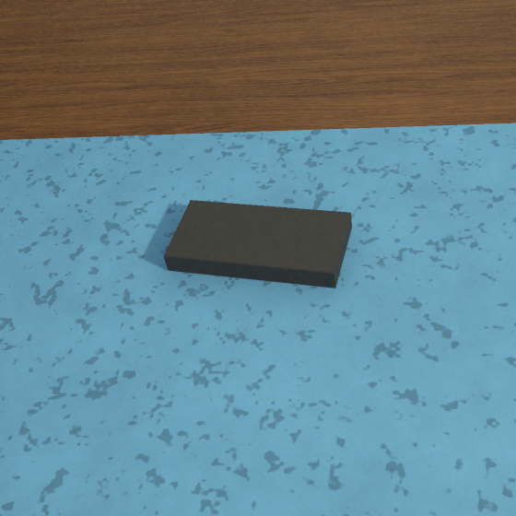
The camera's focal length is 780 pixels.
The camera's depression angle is 45°.
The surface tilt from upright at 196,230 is 90°.
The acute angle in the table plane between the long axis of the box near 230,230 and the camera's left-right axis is 15°.
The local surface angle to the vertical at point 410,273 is 90°.
